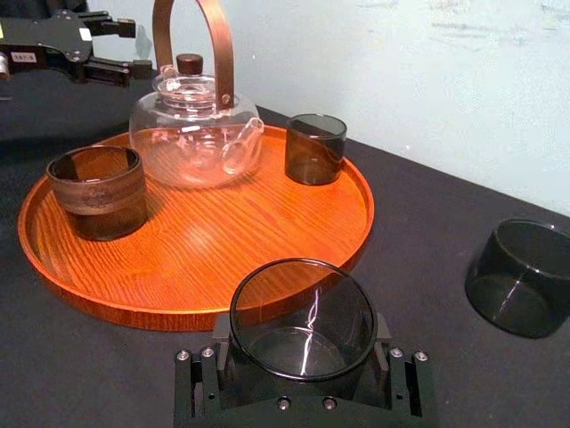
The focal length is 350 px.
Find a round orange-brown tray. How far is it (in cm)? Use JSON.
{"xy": [166, 276], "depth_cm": 26.7}
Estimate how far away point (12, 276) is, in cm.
26.3
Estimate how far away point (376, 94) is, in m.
0.474
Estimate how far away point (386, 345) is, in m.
0.162
